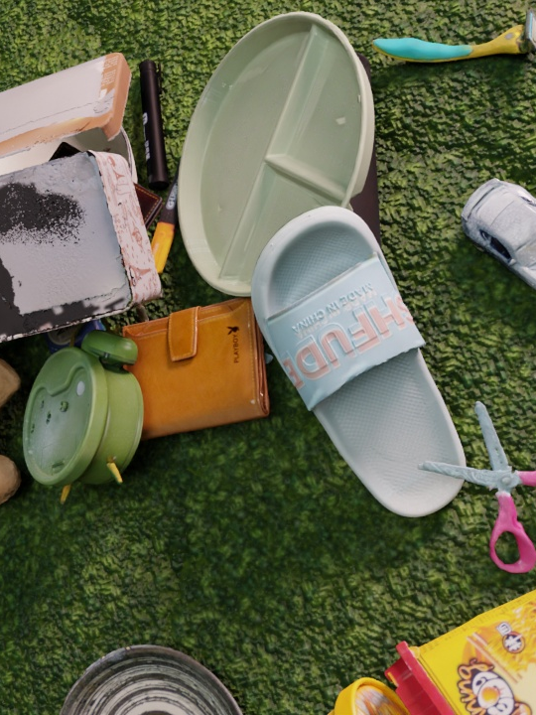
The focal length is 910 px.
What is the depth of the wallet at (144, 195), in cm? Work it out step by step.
Edges: (59, 146), (160, 214)
Real span ≈ 11.0 cm
Apparent span = √((160 - 59)² + (214 - 146)²) = 122 px
Depth = focal length · real span / apparent span = 910 · 11.0 / 122 = 82.0 cm
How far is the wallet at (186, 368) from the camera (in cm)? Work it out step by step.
Edges: (129, 370), (264, 344)
Real span ≈ 11.7 cm
Apparent span = √((264 - 129)² + (370 - 344)²) = 137 px
Depth = focal length · real span / apparent span = 910 · 11.7 / 137 = 77.7 cm
